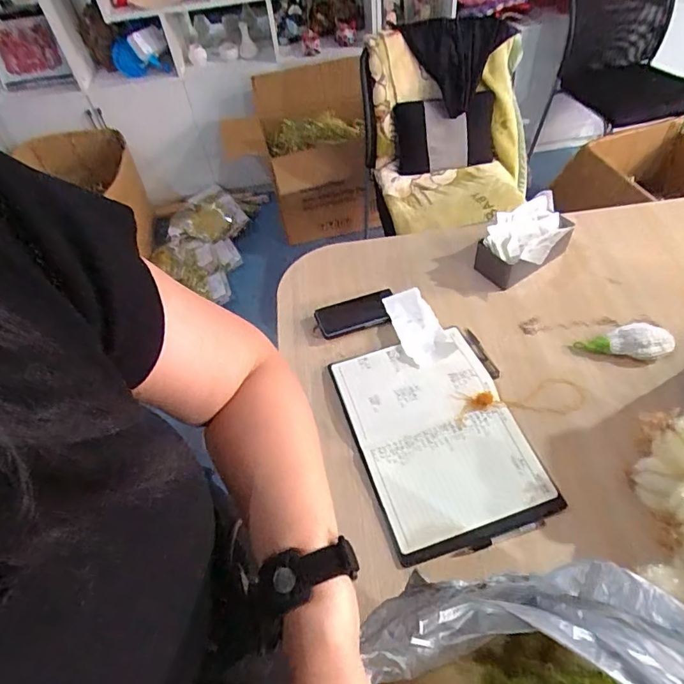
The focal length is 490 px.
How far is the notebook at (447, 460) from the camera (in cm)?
78.5
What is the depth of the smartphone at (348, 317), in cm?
94.6
